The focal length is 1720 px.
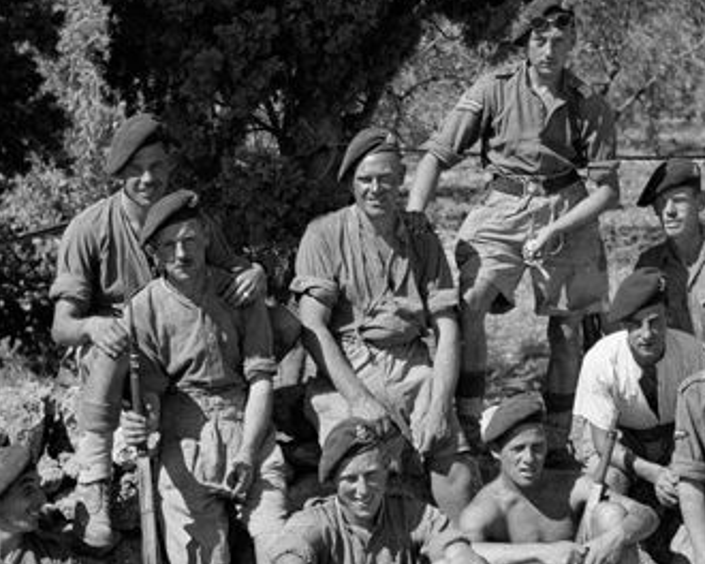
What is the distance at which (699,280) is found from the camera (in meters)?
7.37

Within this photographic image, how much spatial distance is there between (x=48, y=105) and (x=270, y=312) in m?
3.55

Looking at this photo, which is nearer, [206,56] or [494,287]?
[494,287]

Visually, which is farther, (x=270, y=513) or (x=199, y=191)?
(x=199, y=191)

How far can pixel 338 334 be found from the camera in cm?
702

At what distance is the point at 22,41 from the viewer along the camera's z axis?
9722 mm

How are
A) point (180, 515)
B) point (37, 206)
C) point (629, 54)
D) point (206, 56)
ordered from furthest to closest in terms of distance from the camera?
point (629, 54)
point (37, 206)
point (206, 56)
point (180, 515)

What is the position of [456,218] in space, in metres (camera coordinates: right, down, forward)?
(1.12, -0.68, 18.66)

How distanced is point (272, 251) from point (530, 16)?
301 cm

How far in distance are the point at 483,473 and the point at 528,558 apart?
3.06 ft

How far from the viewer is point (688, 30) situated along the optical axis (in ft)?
63.4

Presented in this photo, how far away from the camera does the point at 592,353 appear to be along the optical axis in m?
6.99

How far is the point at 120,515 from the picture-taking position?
271 inches

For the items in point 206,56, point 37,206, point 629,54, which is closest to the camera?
point 206,56

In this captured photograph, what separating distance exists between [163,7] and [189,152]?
33.7 inches

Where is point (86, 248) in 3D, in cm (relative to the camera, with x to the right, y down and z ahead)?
(-104, -13, 686)

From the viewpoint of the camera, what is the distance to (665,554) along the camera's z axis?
6.99 metres

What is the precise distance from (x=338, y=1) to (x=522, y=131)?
2.43m

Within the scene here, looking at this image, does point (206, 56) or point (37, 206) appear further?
point (37, 206)

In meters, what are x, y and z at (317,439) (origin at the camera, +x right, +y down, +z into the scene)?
(-0.15, 0.66, 7.23)

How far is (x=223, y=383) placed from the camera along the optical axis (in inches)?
266

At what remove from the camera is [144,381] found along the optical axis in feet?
22.0

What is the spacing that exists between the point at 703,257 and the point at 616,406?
0.91m
